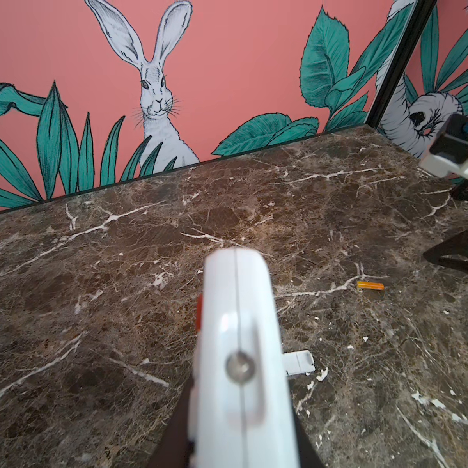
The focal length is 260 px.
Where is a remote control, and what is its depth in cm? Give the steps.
Position in the image: (240, 344)
Edges: (193, 364), (282, 356)
Size in the image = √((282 − 193)² + (364 − 356)²) = 89 px
Physical size ≈ 2.2 cm
Depth = focal length × physical size ÷ size in the image = 260 × 2.2 ÷ 89 = 6.4 cm
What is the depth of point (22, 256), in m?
0.426
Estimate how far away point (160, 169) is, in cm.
61.9
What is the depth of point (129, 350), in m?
0.346
